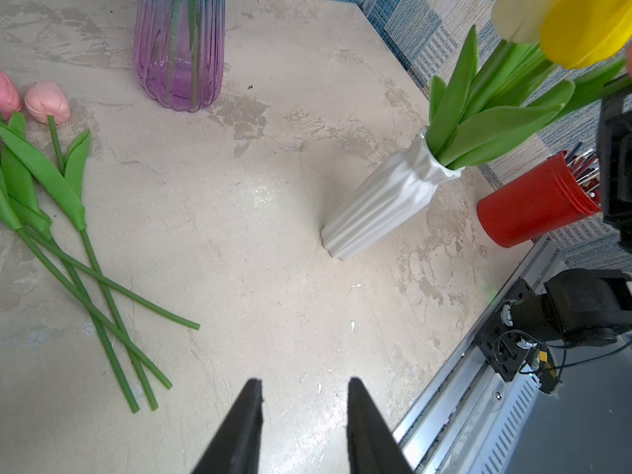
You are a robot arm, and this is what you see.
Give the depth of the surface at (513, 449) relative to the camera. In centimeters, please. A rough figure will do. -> 39
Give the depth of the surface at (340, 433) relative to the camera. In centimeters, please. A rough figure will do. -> 30
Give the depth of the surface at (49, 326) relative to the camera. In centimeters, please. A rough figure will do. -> 23
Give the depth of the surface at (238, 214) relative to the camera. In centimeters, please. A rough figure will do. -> 35
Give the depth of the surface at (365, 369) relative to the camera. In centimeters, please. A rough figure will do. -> 34
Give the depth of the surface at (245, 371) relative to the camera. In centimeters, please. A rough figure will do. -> 28
